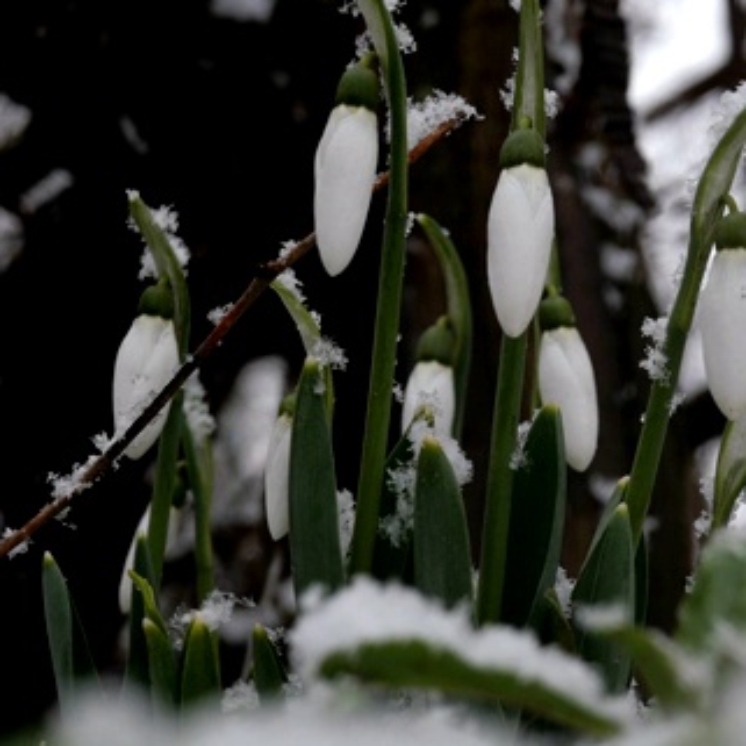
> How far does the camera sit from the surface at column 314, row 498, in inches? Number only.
9.2
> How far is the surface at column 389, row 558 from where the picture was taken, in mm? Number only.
248
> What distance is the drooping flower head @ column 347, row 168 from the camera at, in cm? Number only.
24.3
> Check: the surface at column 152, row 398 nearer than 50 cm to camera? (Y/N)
Y.
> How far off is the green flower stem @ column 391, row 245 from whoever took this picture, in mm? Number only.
236
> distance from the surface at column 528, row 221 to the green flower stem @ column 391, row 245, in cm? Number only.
1.8
